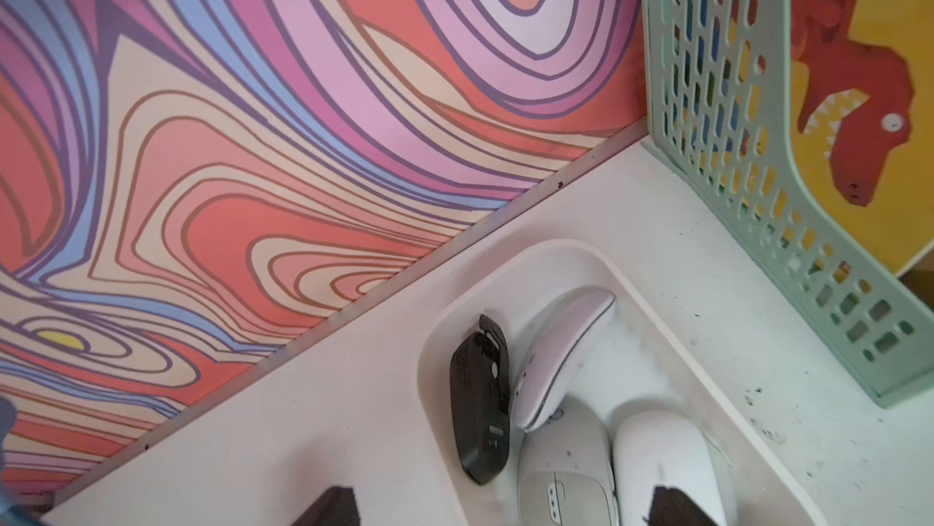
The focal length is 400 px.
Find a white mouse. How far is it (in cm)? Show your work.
Pixel: (568, 508)
Edge pixels: (519, 507), (614, 495)
Span in the image = sqrt((614 - 519)^2 + (507 - 495)^2) = 96 px
Actual span ≈ 6.1 cm
Distance from the camera = focal length * actual span / span in the image = 400 * 6.1 / 96 = 25.4 cm
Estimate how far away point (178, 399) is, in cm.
45.5
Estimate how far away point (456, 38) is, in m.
0.300
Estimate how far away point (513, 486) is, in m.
0.289
